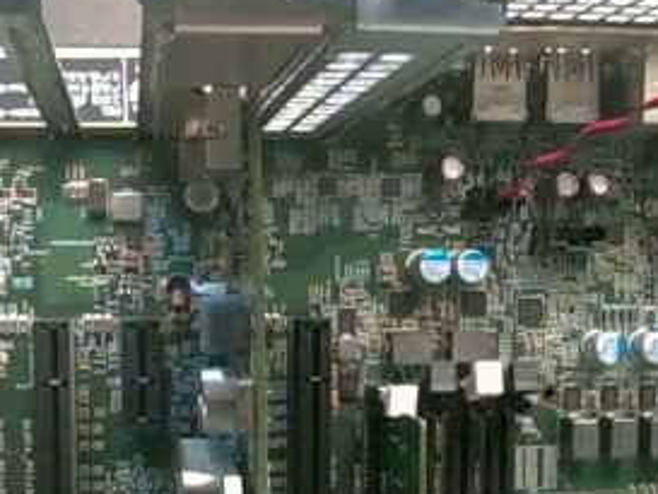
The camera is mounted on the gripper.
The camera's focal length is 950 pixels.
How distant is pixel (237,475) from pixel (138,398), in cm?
6.0 cm
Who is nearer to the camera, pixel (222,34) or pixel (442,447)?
pixel (222,34)
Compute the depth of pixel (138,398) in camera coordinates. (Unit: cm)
22.3 cm
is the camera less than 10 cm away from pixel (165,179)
no
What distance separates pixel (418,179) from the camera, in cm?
24.1 cm
